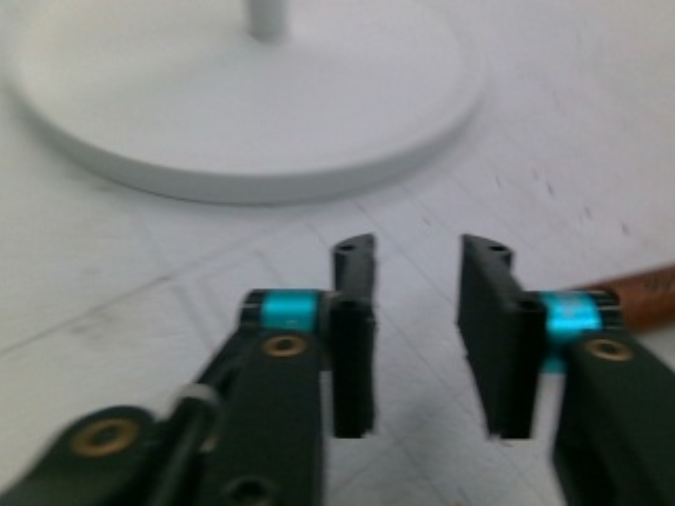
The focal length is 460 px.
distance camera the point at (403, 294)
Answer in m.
~0.141 m

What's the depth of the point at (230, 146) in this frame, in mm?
~163 mm

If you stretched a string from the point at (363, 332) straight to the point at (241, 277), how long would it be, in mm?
~75 mm

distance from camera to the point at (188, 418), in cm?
~6.2 cm

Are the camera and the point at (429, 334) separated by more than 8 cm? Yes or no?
yes

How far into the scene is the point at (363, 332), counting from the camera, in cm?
~7.6 cm

